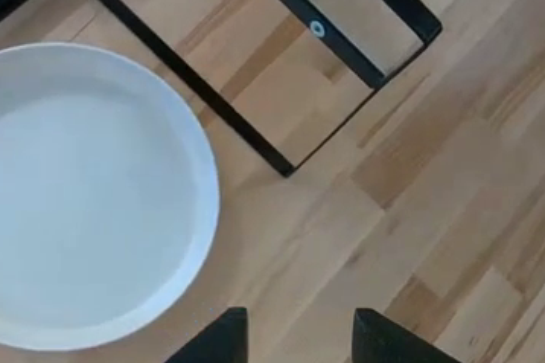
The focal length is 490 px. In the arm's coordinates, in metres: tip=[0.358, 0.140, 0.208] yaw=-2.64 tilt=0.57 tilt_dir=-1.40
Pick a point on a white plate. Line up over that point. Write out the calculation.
White plate: at (54, 188)
Going straight down, the gripper lands at: (209, 335)
Offset right in the picture ≈ -0.102 m
Offset up in the picture ≈ 0.091 m
Picture right, in the arm's axes = (cos(yaw), sin(yaw)) = (cos(-2.64), sin(-2.64)) = (-0.877, -0.481)
Picture up, in the arm's axes = (-sin(yaw), cos(yaw)) = (0.481, -0.877)
Move = offset right × picture right + offset up × picture up = -0.102 × (-0.877, -0.481) + 0.091 × (0.481, -0.877) = (0.133, -0.031) m
Target = tip + move = (0.358, 0.140) + (0.133, -0.031) = (0.491, 0.109) m
Length of the move = √(0.133² + (-0.031)²) = 0.137 m
Already lined up (within 0.02 m)? 0.137 ≥ 0.02, so no
